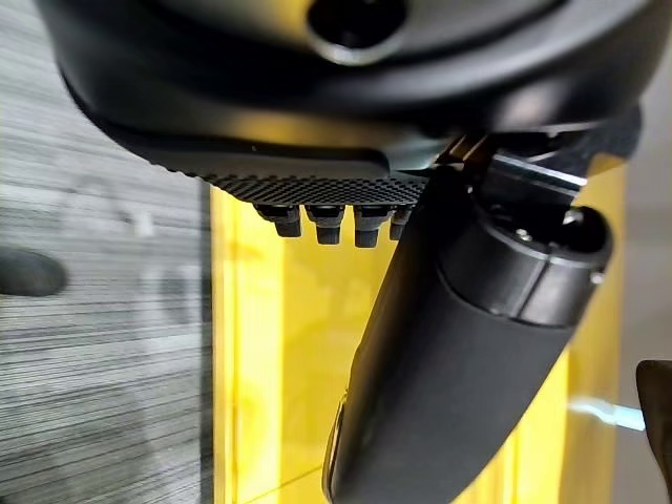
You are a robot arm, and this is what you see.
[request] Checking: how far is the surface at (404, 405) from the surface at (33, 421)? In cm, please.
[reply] The distance is about 65.5 cm.
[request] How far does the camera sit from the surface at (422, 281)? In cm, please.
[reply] Looks like 7.0 cm.
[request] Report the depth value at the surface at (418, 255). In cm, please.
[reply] The depth is 7.3 cm.
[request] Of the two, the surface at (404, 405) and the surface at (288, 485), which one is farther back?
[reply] My answer is the surface at (288, 485).
